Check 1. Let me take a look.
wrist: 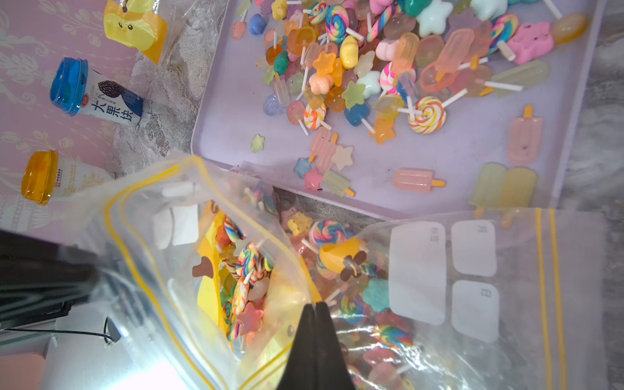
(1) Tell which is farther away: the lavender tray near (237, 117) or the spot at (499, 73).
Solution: the lavender tray near (237, 117)
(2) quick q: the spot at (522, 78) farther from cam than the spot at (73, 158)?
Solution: nope
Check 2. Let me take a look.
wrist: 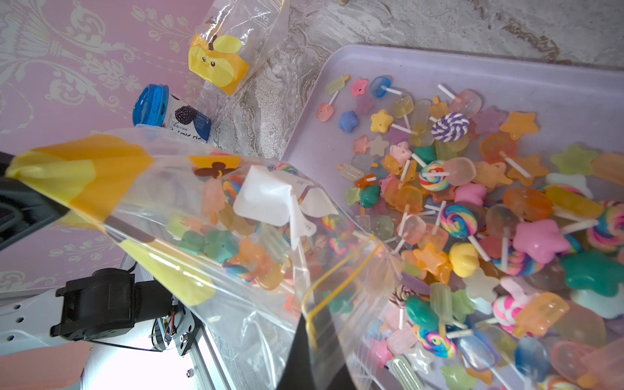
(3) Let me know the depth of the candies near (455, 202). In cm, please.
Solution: about 17.0 centimetres
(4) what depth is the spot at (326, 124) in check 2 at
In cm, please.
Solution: about 28.4 centimetres
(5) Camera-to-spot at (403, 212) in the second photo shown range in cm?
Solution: about 18.9 centimetres
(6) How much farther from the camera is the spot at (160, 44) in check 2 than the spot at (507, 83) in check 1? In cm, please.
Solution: 34.9 centimetres
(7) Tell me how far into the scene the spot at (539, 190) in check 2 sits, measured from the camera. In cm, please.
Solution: about 13.8 centimetres
